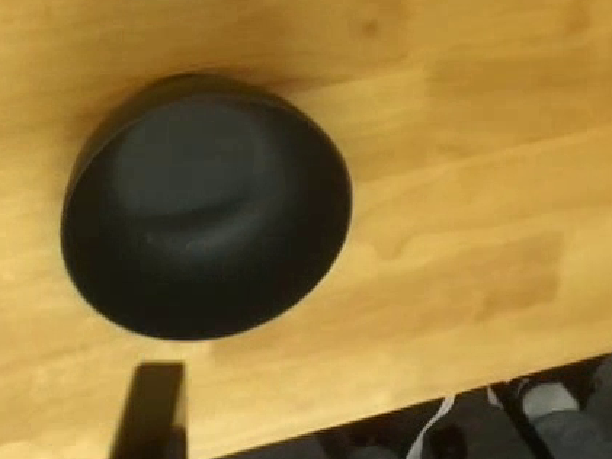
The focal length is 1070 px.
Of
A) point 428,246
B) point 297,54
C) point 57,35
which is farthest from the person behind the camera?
point 428,246

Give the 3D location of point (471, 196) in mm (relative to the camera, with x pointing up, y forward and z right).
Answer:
(22, 738, 113)

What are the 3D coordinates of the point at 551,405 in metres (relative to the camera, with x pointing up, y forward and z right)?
(-0.310, 1.870, 0.428)

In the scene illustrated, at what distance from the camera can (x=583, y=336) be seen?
0.852 m

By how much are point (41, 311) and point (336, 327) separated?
0.698ft

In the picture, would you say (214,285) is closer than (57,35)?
No

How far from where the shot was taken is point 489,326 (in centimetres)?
81.5

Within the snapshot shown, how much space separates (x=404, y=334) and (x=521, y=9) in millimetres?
258

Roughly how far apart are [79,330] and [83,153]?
0.169 m

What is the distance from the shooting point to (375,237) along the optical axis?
0.734 metres

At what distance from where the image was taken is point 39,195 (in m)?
0.641

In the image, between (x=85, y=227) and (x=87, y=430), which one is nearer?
(x=85, y=227)

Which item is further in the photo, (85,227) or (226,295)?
(226,295)

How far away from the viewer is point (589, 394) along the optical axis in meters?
1.920

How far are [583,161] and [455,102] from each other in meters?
0.119

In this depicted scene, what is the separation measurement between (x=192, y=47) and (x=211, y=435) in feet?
1.051

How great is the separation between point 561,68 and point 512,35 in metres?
0.048

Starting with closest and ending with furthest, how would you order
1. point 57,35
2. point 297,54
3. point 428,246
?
1. point 57,35
2. point 297,54
3. point 428,246

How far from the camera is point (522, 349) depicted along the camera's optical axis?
840mm

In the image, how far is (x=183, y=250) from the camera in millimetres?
677

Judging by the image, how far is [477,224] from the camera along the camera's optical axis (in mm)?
754

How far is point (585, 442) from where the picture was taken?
1.824m

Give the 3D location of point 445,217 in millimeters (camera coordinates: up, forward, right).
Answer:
(8, 742, 96)
